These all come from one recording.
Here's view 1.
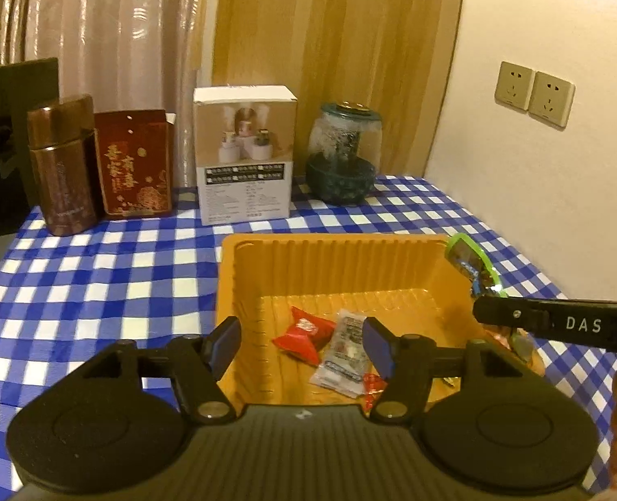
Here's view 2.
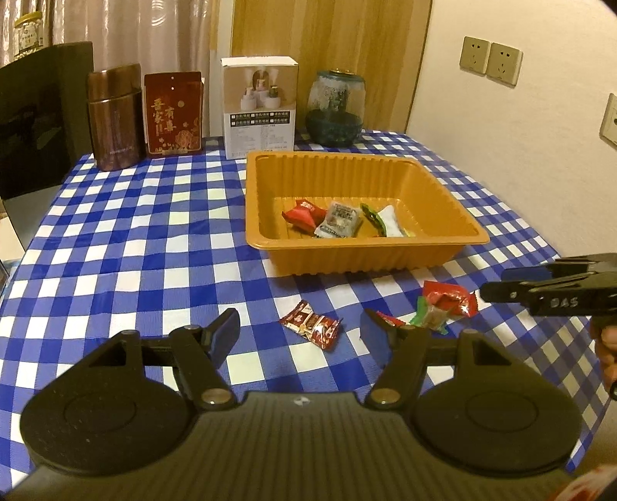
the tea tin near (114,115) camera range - 38.7 centimeters
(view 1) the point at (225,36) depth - 38.5 centimeters
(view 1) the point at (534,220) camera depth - 44.6 centimeters
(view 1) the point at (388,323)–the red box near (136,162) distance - 38.2 centimeters
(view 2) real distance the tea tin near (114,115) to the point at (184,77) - 14.0 centimeters
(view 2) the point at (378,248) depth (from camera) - 27.5 centimeters
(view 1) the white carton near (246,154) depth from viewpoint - 38.2 centimeters
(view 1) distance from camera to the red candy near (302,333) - 25.7 centimeters
